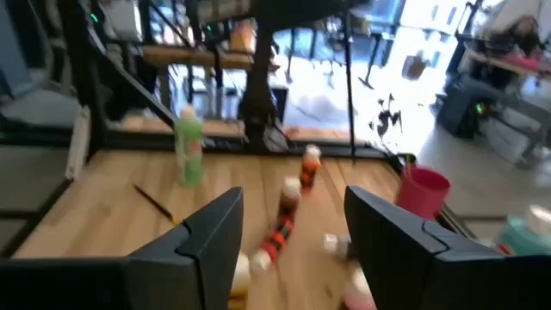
1. From the jaws, how far left or right is the teal white-capped bottle near 188,126?
(A) right: 16.7 cm (B) left: 16.7 cm
(B)
2. What's the distance to the teal white-capped bottle near 188,126 from the camera position?
(A) 80.4 cm (B) 50.9 cm
(B)
